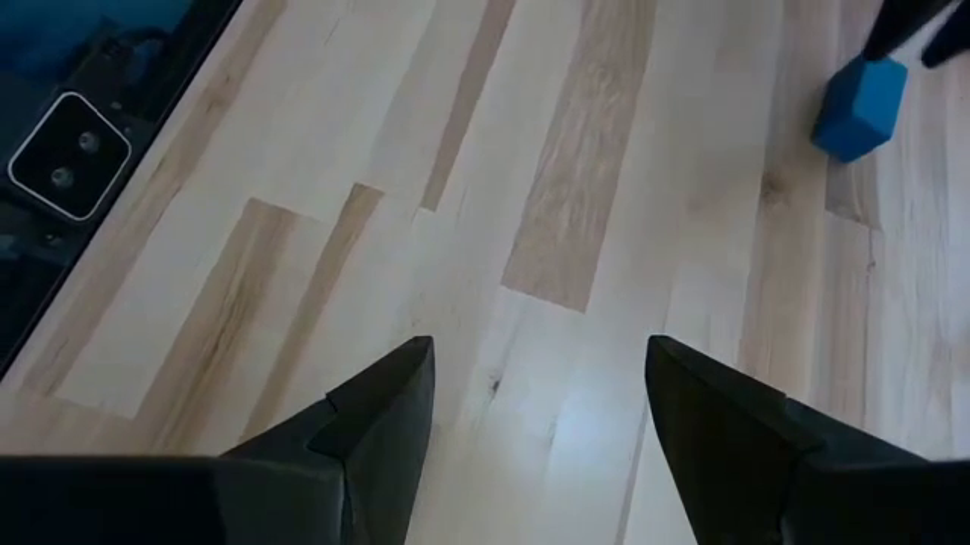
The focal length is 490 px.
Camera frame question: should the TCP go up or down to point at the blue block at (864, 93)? up
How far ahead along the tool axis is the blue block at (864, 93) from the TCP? approx. 8.5 in
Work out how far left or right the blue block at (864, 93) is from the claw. right 8.4 in
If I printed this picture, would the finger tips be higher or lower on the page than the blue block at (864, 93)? lower
